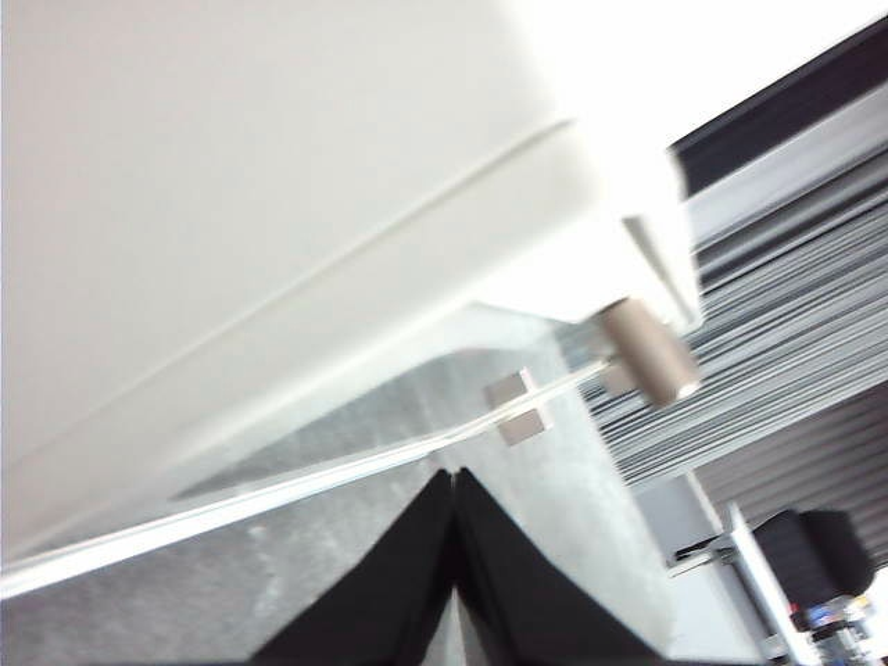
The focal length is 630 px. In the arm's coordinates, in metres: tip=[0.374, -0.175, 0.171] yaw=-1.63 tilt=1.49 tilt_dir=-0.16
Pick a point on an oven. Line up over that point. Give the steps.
Oven: pixel (278, 208)
Where the gripper would land: below the image
Gap right in the image: about -0.061 m
Gap up in the image: about -0.006 m, after correcting for the viewing angle (in raw pixels, the point is above the landing spot)
Image right, in the arm's axes = (cos(yaw), sin(yaw)) = (cos(-1.63), sin(-1.63)) = (-0.059, -0.998)
Image up, in the arm's axes = (-sin(yaw), cos(yaw)) = (0.998, -0.059)
Move = gap right * image right + gap up * image up = -0.061 * (-0.059, -0.998) + (-0.006) * (0.998, -0.059) = (-0.002, 0.061) m
New position = tip + move = (0.374, -0.175) + (-0.002, 0.061) = (0.372, -0.114) m
Distance to move = sqrt((-0.002)^2 + 0.061^2) = 0.061 m
Lined up before moving (within 0.02 m)? 0.061 >= 0.02, so no
